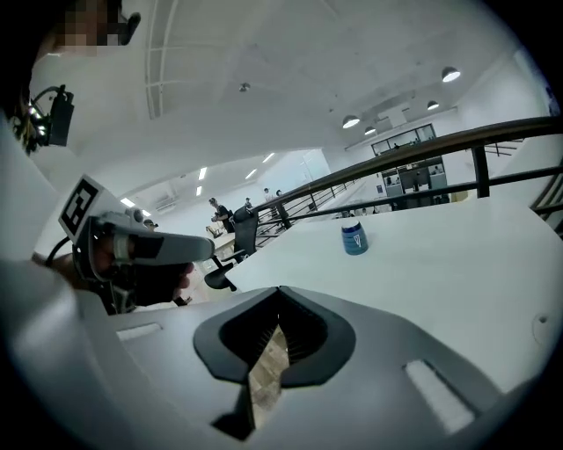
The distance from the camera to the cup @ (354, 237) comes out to 0.38 m.
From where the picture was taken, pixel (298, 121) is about 3.50 m away.
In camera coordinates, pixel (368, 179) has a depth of 6.19 m.
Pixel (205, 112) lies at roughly 2.00 m from the camera.
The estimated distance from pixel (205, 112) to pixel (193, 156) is 1.01 m.
